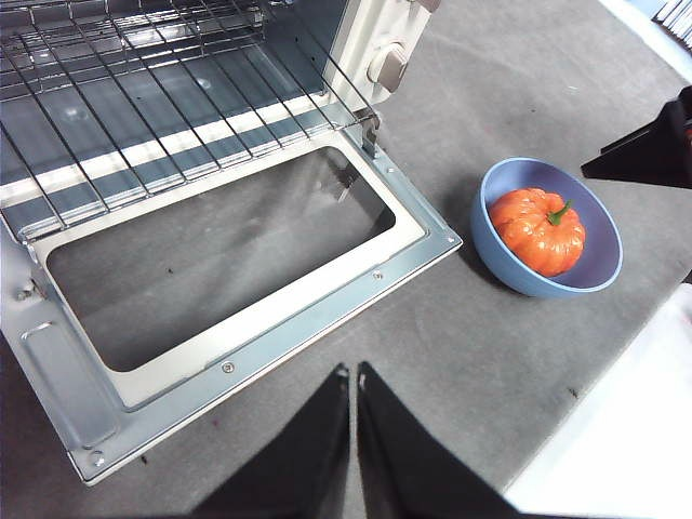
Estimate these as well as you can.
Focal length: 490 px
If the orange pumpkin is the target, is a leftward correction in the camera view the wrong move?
yes

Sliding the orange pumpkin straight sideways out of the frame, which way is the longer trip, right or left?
left

